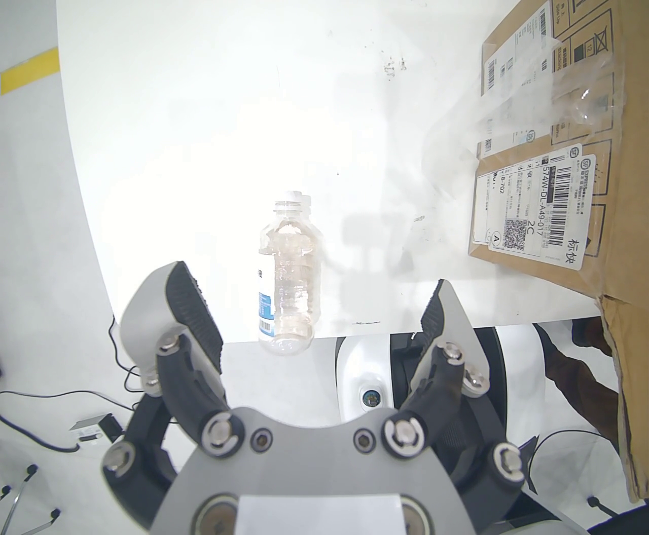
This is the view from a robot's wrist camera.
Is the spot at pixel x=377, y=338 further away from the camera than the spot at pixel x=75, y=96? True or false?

True

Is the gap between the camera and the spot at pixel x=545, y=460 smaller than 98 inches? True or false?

True

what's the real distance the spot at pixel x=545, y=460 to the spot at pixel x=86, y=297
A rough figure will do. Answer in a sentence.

The distance of the spot at pixel x=545, y=460 from the spot at pixel x=86, y=297 is about 92 inches.

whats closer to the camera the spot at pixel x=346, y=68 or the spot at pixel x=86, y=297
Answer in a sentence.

Looking at the spot at pixel x=346, y=68 and the spot at pixel x=86, y=297, what sits nearer the lens is the spot at pixel x=346, y=68.

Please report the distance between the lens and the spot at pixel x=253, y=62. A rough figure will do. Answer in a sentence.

Looking through the camera, the spot at pixel x=253, y=62 is about 10 inches away.

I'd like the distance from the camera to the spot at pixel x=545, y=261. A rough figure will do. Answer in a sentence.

The spot at pixel x=545, y=261 lies at roughly 7 inches from the camera.

